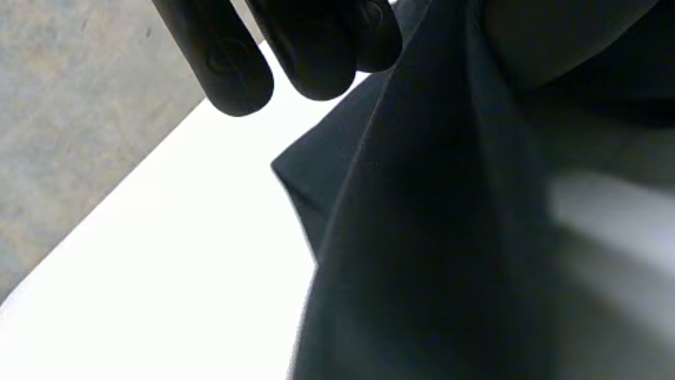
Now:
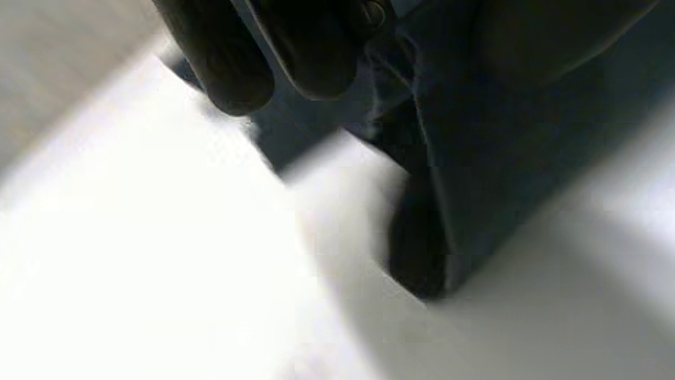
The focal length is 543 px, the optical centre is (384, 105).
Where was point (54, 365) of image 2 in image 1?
out of view
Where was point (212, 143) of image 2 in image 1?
[225, 258]
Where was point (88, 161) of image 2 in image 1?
[95, 278]
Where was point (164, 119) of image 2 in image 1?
[173, 227]
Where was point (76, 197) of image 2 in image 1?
[82, 322]
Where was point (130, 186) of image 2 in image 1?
[138, 309]
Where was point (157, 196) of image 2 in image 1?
[168, 322]
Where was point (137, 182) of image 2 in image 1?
[145, 304]
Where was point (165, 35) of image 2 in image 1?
[172, 130]
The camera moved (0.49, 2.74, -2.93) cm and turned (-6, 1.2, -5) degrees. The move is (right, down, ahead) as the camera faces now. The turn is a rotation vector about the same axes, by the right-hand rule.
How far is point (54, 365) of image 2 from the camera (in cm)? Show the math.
Same point in image 1: out of view, so can't triangulate
Depth by eye ≈ 33.5 cm
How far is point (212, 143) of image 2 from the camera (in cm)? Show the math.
Same point in image 1: (225, 258)
Lens distortion: small
Without the rotation = (225, 258) rotated by (6, -1.2, 5) degrees = (206, 184)
Disparity in y = 184 − 143 = 41 px
Pixels from centre = 184 − 105 = 79 px
Depth = (focal length × move down − pixels from centre × move ahead) ÷ disparity = (543 × 2.74 − 79 × (-2.93)) ÷ 41 = (1487.82 − (-231.47)) ÷ 41 = 1719.29 ÷ 41 = 41.9 cm
